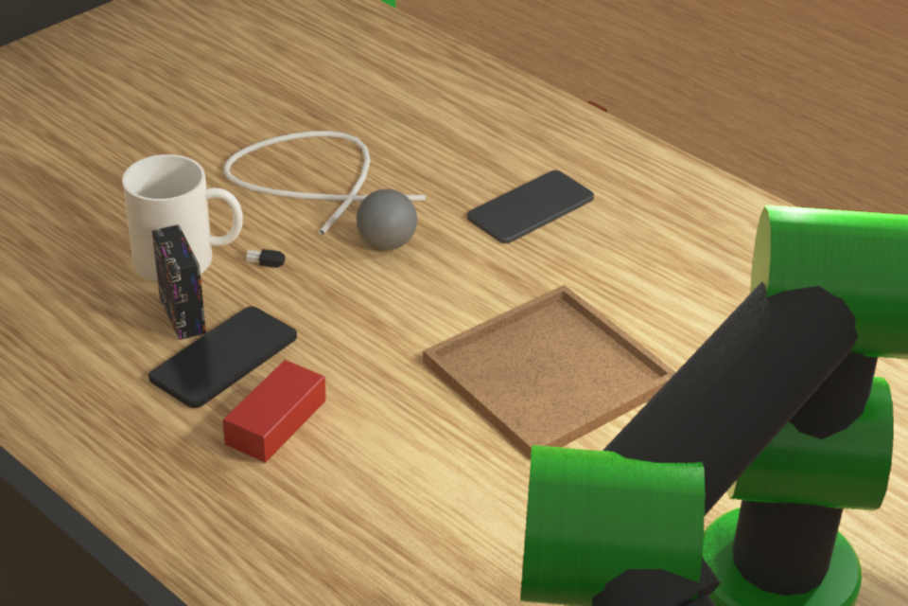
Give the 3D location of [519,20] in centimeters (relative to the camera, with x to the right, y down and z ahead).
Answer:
(16.2, -69.6, 398.3)

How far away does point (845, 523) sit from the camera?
57.59 inches

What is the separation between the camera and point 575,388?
1.59m

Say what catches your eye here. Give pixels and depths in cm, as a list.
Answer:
- plug [267,258]: 173.2 cm
- tray [549,370]: 161.3 cm

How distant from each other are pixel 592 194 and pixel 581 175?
51 mm

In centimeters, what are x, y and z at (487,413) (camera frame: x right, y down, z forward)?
(3.2, 10.6, 155.4)

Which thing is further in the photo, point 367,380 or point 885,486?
point 367,380

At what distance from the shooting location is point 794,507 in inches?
50.58

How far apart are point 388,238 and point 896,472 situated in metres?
0.58

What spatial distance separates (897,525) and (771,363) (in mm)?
414

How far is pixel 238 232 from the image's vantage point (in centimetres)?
172.0

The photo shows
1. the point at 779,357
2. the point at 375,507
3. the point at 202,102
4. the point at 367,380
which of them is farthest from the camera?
the point at 202,102

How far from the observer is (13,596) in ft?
4.59

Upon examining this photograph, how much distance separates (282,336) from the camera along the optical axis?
163.7 cm

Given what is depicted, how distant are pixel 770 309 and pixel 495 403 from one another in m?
0.47

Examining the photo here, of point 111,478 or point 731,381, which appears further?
point 111,478

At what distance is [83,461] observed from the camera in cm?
150.3

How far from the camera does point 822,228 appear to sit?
3.839ft
